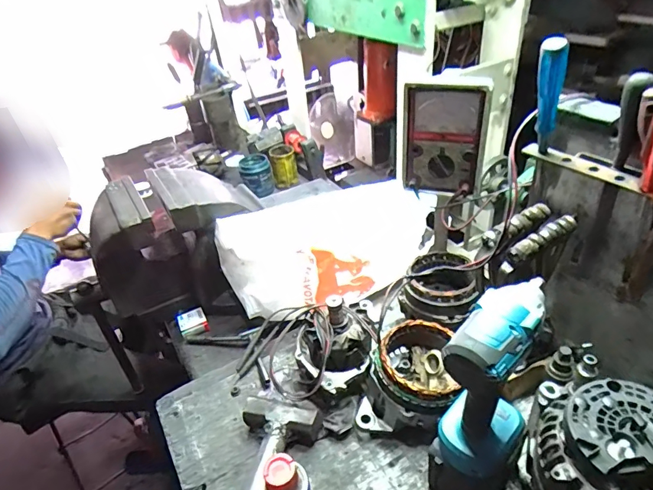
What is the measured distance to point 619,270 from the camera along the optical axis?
0.542 meters

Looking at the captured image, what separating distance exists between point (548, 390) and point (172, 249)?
66.1 cm

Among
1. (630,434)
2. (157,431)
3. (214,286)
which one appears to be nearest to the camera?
(630,434)

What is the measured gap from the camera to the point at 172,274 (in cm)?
84.8

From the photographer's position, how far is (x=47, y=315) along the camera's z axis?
1147 mm

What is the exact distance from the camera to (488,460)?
47.2 cm

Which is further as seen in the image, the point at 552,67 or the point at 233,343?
the point at 233,343

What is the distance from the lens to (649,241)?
495mm

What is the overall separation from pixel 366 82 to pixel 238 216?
2.729 feet

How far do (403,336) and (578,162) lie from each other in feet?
1.098

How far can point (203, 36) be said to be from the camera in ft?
4.323

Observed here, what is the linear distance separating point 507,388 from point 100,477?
1.452 meters

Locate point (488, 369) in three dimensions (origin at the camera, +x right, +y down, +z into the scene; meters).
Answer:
(0.139, 0.107, 0.377)

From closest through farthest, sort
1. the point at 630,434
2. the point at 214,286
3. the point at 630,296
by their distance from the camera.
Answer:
the point at 630,434, the point at 630,296, the point at 214,286

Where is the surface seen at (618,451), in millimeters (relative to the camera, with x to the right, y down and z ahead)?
(266, 188, 399)

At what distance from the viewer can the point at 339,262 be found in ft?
2.485

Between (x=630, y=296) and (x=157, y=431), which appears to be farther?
(x=157, y=431)

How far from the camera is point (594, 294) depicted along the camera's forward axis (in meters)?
0.590

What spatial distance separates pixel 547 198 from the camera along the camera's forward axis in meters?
0.592

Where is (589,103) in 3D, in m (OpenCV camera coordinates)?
(0.313, -0.168, 0.521)

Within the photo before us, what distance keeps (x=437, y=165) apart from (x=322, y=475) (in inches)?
18.97

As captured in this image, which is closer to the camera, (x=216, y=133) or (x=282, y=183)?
(x=282, y=183)

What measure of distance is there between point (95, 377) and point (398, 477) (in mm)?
829
